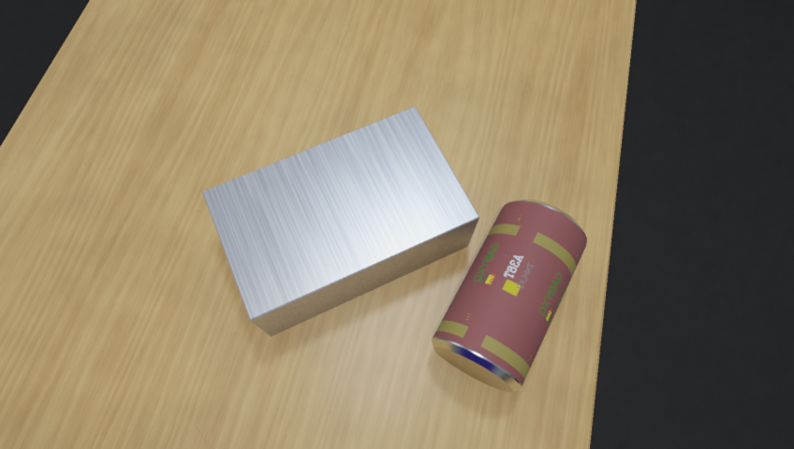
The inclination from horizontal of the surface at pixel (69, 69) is 0 deg.
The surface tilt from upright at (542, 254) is 81 deg.
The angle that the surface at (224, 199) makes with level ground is 0 deg.
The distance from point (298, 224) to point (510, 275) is 15 centimeters.
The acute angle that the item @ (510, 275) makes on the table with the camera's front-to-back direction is 29 deg.
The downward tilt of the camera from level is 68 deg.
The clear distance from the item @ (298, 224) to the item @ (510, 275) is 1 centimeter.
